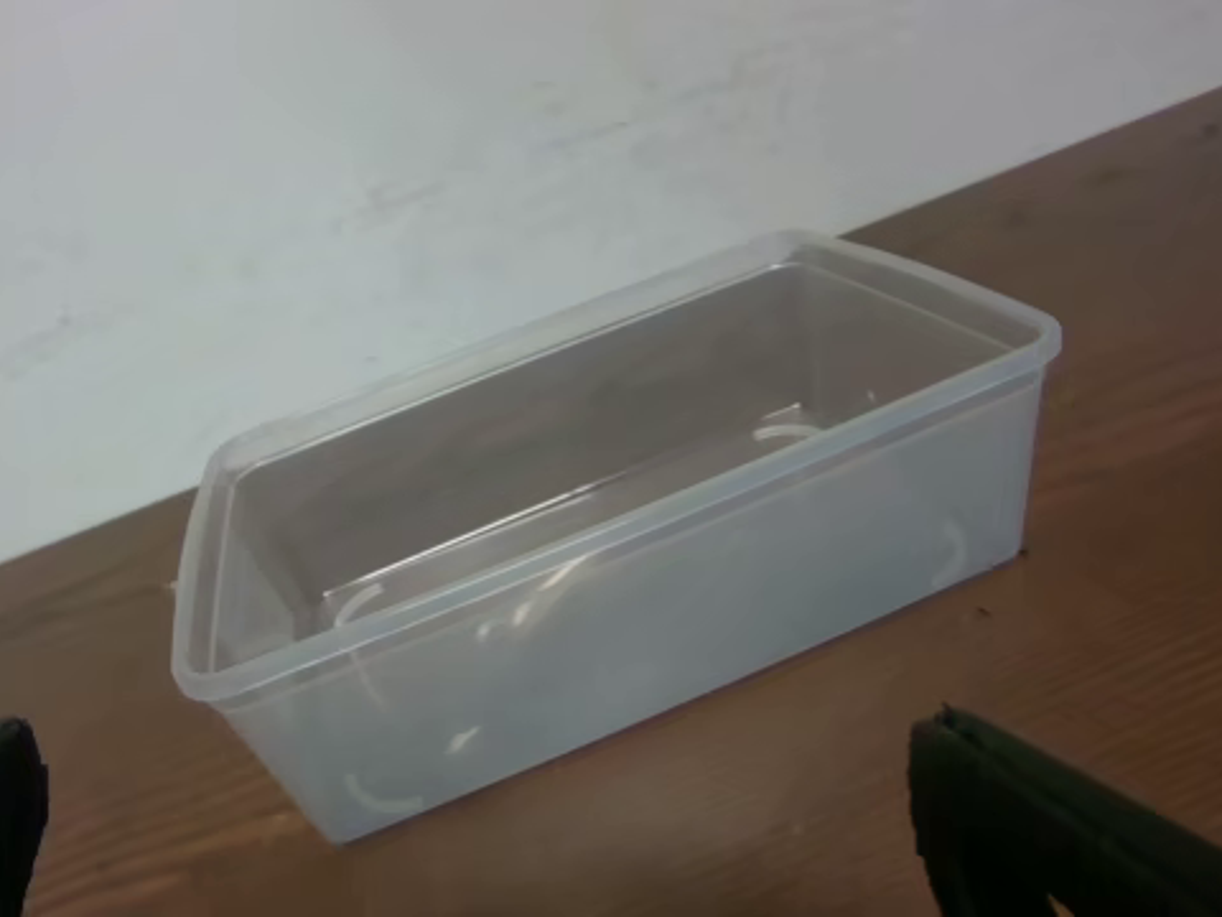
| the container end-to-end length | 11.9 inches |
